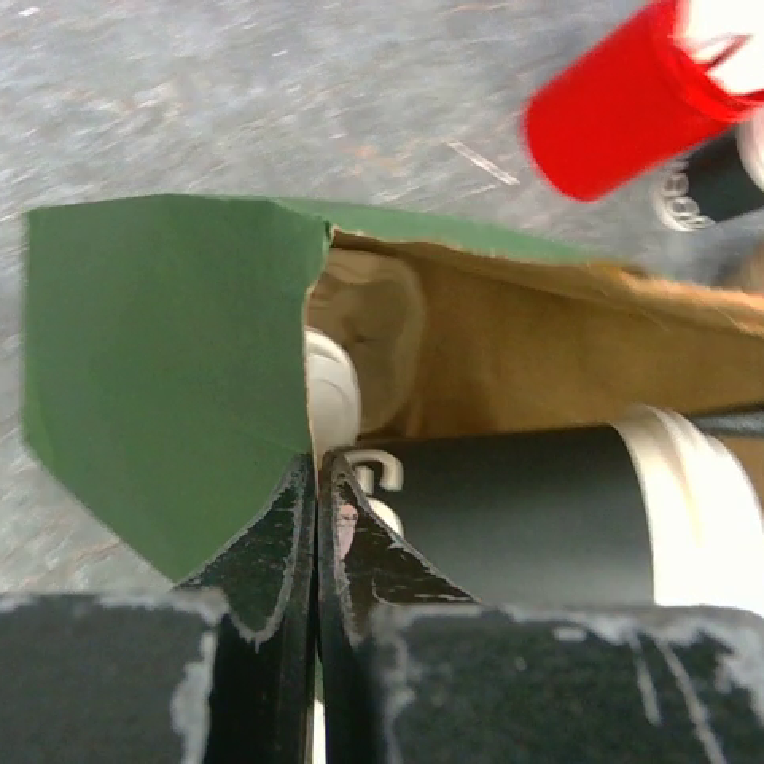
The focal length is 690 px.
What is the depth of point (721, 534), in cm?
16.5
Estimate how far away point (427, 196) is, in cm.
51.0
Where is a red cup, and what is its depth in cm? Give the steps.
Location: (632, 104)
Edges: (600, 43), (675, 153)
Size in pixels = sqrt((675 - 600)^2 + (153 - 43)^2) = 133 px
Actual size: about 9.5 cm
Depth = focal length * actual size / size in pixels = 690 * 9.5 / 133 = 49.3 cm
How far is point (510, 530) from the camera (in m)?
0.168
